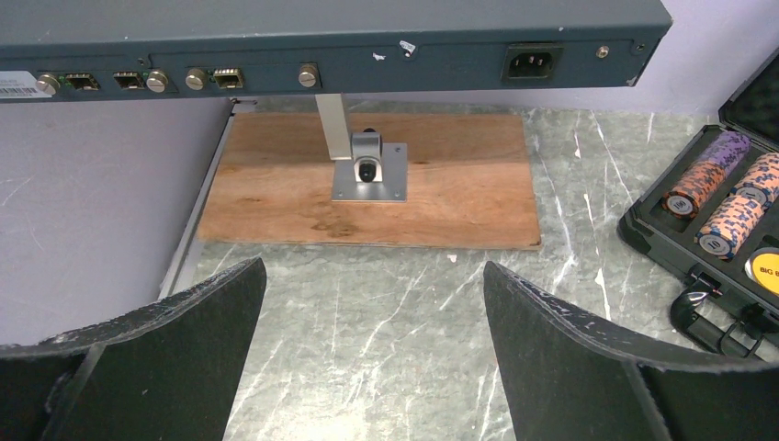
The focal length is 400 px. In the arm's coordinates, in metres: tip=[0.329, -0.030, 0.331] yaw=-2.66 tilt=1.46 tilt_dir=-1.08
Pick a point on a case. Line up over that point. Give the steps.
Case: pixel (658, 233)
Spot straight below the gripper: (386, 404)
Gap right in the picture ≈ 0.307 m
Gap up in the picture ≈ 0.171 m
Picture right, in the arm's axes = (cos(yaw), sin(yaw)) = (cos(-2.66), sin(-2.66)) = (-0.886, -0.463)
Picture up, in the arm's axes = (-sin(yaw), cos(yaw)) = (0.463, -0.886)
Move = gap right × picture right + gap up × picture up = 0.307 × (-0.886, -0.463) + 0.171 × (0.463, -0.886) = (-0.193, -0.294) m
Goal = tip + move = (0.329, -0.030) + (-0.193, -0.294) = (0.136, -0.324) m
Length of the move = √((-0.193)² + (-0.294)²) = 0.352 m
Lined up already (within 0.02 m)? 0.352 ≥ 0.02, so no
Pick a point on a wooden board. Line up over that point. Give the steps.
Wooden board: pixel (468, 209)
Spot straight below the gripper: (386, 404)
Gap right in the picture ≈ 0.104 m
Gap up in the picture ≈ 0.231 m
Picture right, in the arm's axes = (cos(yaw), sin(yaw)) = (cos(-2.66), sin(-2.66)) = (-0.886, -0.463)
Picture up, in the arm's axes = (-sin(yaw), cos(yaw)) = (0.463, -0.886)
Move = gap right × picture right + gap up × picture up = 0.104 × (-0.886, -0.463) + 0.231 × (0.463, -0.886) = (0.015, -0.253) m
Goal = tip + move = (0.329, -0.030) + (0.015, -0.253) = (0.344, -0.283) m
Length of the move = √(0.015² + (-0.253)²) = 0.253 m
Lined up already (within 0.02 m)? 0.253 ≥ 0.02, so no
